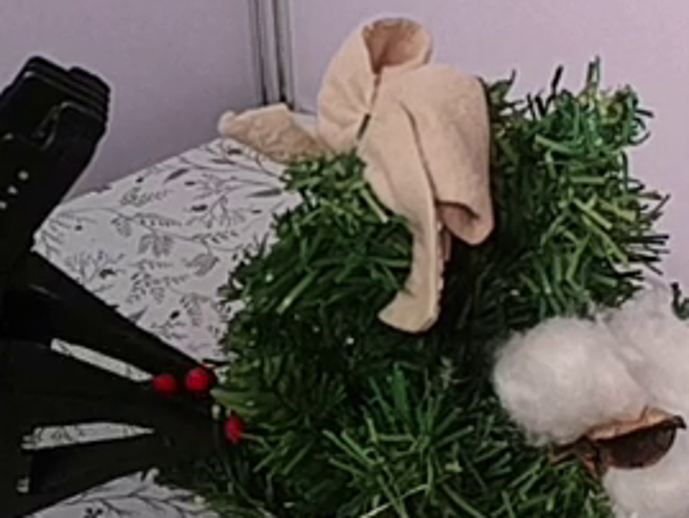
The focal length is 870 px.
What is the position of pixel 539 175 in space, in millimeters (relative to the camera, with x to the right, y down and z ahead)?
(53, -23, 234)

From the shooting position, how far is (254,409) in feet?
0.830

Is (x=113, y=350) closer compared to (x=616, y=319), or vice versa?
(x=616, y=319)

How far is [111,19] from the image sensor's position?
800mm

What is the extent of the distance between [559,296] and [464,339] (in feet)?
0.105

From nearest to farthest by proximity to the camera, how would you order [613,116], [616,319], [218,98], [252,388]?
[613,116]
[616,319]
[252,388]
[218,98]

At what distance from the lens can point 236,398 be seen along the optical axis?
25.6 centimetres

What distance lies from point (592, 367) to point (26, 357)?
15.4 cm

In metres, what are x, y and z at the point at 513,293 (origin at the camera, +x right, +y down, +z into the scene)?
(0.046, 0.009, 0.236)

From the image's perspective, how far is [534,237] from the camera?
232mm

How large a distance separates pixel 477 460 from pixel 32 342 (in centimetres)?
13.0

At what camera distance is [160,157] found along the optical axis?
0.908 m

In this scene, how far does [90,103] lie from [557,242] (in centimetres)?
12.3

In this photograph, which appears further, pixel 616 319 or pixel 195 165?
pixel 195 165

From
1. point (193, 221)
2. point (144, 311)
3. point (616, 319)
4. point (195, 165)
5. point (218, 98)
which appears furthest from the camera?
point (218, 98)

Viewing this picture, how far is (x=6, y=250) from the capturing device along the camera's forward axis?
211 mm

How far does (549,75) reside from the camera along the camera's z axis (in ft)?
2.266

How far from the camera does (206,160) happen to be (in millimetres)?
828

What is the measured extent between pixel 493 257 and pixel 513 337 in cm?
2.5

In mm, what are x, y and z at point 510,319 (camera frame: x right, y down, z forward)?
(45, 16, 236)

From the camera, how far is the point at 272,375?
25.1 centimetres

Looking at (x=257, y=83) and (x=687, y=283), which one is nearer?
(x=687, y=283)

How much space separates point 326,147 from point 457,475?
98 millimetres
